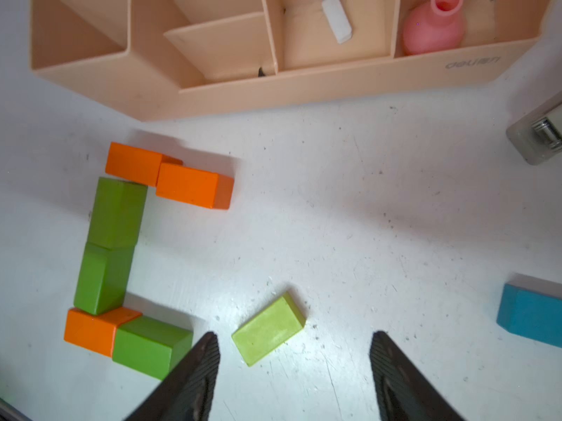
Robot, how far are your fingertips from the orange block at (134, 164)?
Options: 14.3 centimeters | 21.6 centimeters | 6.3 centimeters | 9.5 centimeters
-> 21.6 centimeters
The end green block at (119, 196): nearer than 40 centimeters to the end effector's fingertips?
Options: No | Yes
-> Yes
